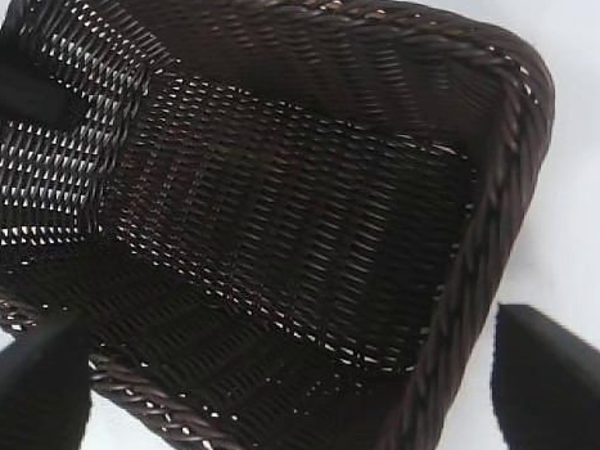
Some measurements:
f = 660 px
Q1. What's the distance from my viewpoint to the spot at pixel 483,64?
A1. 224 mm.

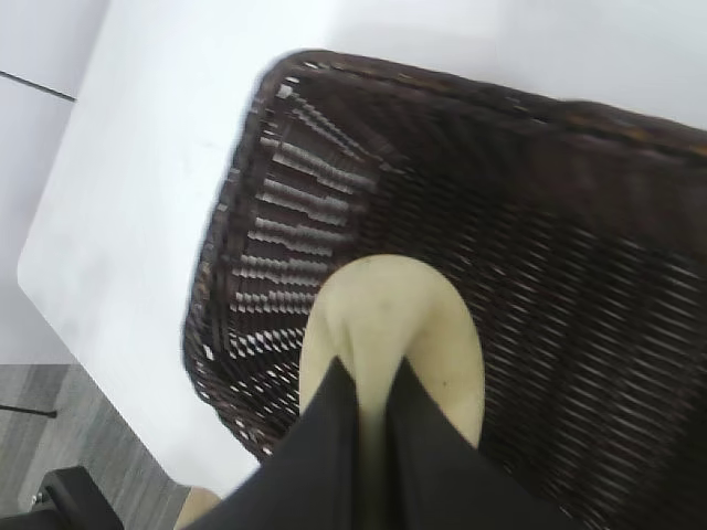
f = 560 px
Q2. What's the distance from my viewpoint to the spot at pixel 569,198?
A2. 260 mm.

